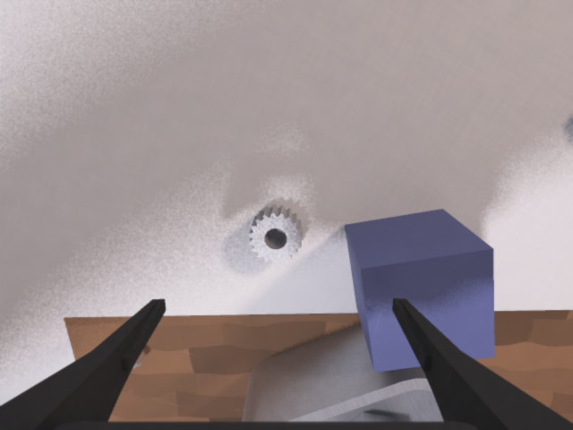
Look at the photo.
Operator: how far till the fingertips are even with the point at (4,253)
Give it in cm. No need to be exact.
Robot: 6 cm
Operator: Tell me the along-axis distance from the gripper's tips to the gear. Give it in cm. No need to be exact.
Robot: 5 cm
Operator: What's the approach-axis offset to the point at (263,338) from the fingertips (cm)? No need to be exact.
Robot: 6 cm
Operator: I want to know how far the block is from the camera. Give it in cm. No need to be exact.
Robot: 14 cm
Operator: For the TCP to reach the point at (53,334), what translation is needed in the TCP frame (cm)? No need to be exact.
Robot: left: 14 cm, down: 6 cm and forward: 7 cm
